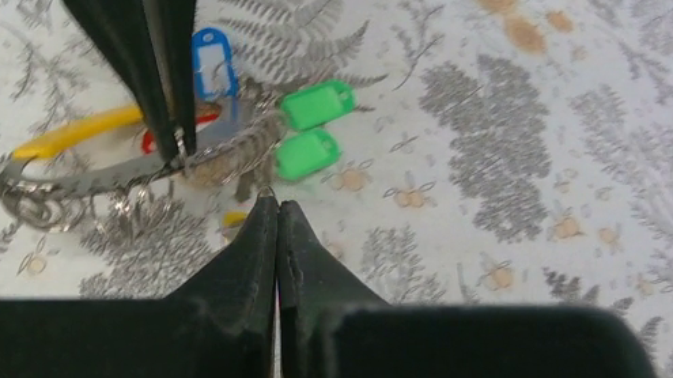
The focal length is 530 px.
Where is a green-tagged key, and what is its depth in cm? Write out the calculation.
Location: (320, 104)
Edge pixels: (312, 85), (325, 121)
Size in the image = √((325 − 312)² + (121 − 85)²) = 38 px
Actual size ≈ 2.3 cm
Distance from the camera = focal length × actual size / size in the image = 530 × 2.3 / 38 = 32.1 cm
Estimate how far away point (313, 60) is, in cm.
32.1
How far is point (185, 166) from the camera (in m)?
0.190
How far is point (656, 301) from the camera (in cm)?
29.4
